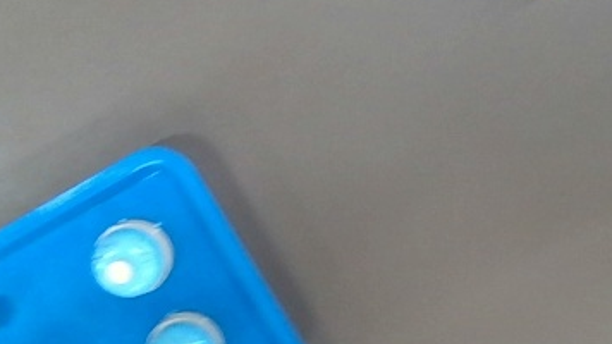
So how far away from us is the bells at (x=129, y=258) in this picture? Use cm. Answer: Roughly 54.1 centimetres.
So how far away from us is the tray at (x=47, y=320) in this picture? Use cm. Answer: Roughly 59.2 centimetres.
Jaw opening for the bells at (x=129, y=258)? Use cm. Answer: The bells at (x=129, y=258): about 6.3 centimetres.
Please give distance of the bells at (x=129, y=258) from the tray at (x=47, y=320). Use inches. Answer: Looks like 4.8 inches.
